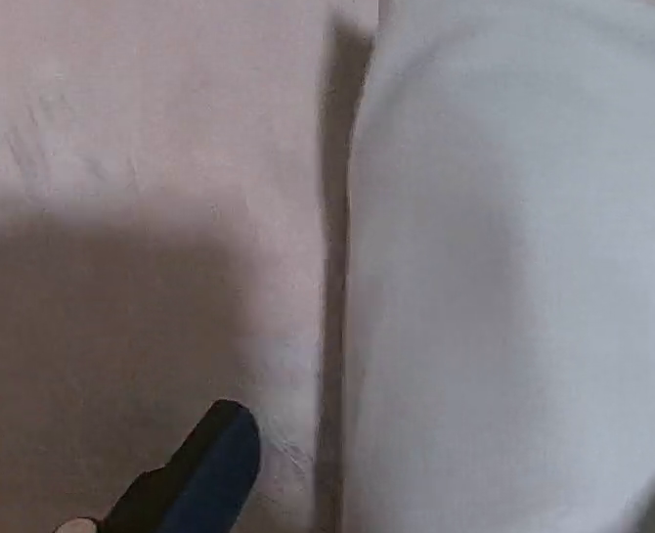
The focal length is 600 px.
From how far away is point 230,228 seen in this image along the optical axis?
6.74 inches

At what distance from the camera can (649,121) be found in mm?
134

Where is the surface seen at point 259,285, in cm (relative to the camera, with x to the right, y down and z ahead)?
(-1.9, 0.5, 16.7)

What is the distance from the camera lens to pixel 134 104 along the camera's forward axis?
17.3 centimetres

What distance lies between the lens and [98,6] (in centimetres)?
18.2

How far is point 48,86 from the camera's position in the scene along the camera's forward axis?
0.159 m

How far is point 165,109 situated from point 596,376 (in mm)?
143

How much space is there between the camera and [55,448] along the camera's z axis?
122 mm

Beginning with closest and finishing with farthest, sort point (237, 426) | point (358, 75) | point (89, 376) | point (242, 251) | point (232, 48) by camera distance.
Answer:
point (237, 426) → point (89, 376) → point (242, 251) → point (232, 48) → point (358, 75)

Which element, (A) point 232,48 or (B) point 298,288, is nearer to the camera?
(B) point 298,288

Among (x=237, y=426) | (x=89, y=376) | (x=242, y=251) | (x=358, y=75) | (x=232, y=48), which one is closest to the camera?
(x=237, y=426)

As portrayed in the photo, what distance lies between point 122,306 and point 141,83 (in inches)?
2.89

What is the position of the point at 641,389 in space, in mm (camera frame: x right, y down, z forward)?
(61, 26, 106)

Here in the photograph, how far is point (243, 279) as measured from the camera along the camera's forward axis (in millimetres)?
166

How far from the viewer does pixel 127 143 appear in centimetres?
16.6

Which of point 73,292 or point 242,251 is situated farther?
point 242,251

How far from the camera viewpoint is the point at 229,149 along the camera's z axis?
0.607 feet

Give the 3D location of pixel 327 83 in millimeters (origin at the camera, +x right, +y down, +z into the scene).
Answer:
(-2, -69, 224)

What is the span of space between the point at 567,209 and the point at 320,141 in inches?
4.16

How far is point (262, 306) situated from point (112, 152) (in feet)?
0.200

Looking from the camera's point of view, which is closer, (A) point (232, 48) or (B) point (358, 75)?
(A) point (232, 48)

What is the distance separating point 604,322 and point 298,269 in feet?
0.299
